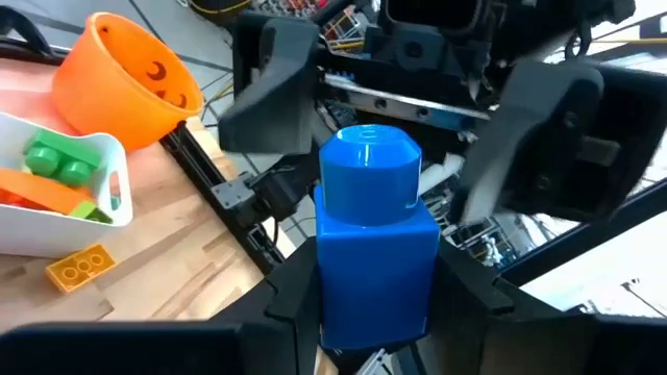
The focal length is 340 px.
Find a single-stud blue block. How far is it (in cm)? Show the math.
Position in the image: (378, 230)
Edges: (316, 238), (439, 233)
Apparent size = √((439 − 316)² + (238 − 233)²) = 123 px
Real size ≈ 2.9 cm
Distance from the camera = focal length × real size / apparent size = 340 × 2.9 / 123 = 8.0 cm
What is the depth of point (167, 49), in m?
0.55
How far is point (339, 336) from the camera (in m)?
0.09
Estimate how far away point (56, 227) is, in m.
0.31
